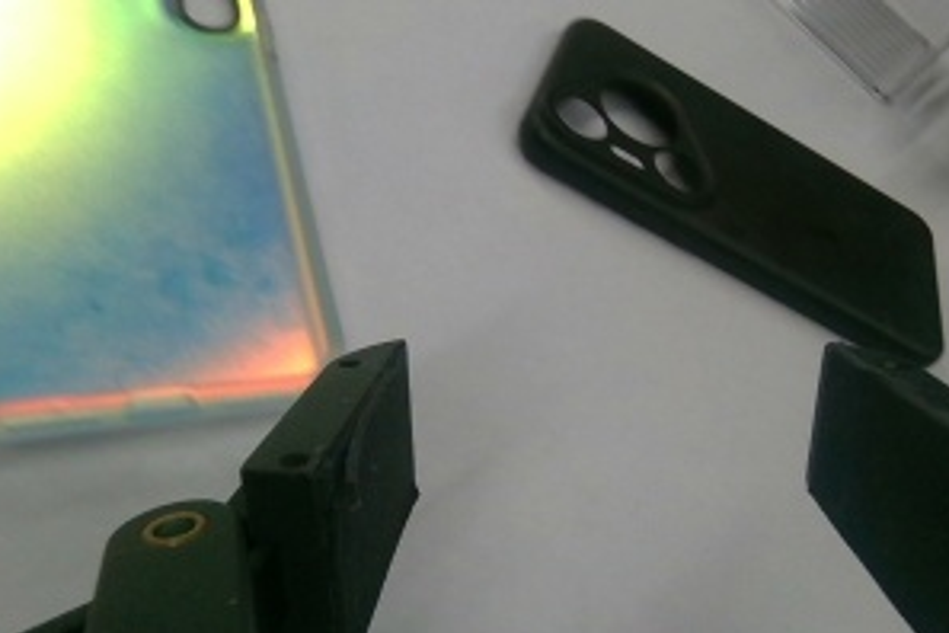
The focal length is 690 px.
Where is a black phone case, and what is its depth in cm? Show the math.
Position in the image: (720, 183)
Opposite edges: (545, 82), (938, 302)
Span in the image = √((938 − 545)² + (302 − 82)²) = 450 px
Physical span ≈ 16.0 cm
Depth = focal length × physical span ÷ span in the image = 690 × 16.0 ÷ 450 = 24.5 cm
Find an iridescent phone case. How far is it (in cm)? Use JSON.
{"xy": [123, 305], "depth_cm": 14.5}
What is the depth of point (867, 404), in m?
0.094
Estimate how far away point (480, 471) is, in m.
0.159
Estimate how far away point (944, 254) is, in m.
0.286
